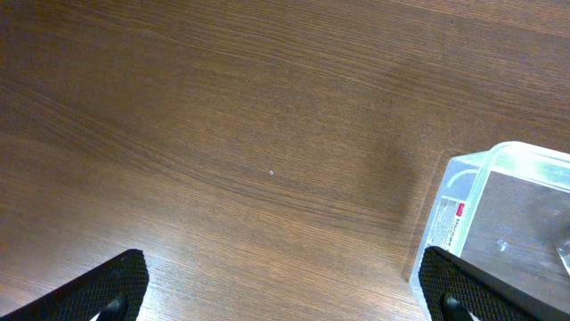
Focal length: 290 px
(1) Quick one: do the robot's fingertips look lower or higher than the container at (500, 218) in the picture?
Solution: The robot's fingertips are lower in the picture.
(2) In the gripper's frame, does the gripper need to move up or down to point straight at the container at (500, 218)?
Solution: It's down.
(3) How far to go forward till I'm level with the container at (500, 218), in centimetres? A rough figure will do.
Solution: Roughly 19 centimetres ahead of the tips.
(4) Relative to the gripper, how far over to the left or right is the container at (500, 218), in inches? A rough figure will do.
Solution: Approximately 10 inches to the right.
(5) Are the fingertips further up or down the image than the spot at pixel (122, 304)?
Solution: In the image, the fingertips appear further up.
